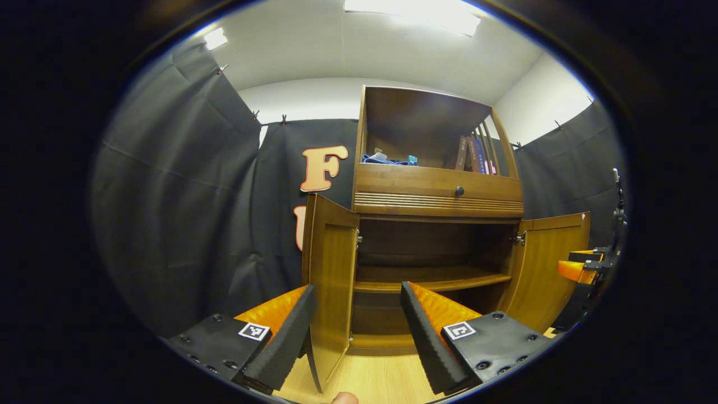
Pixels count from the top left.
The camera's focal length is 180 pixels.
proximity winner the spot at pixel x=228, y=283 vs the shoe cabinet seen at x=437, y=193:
shoe cabinet seen at x=437, y=193
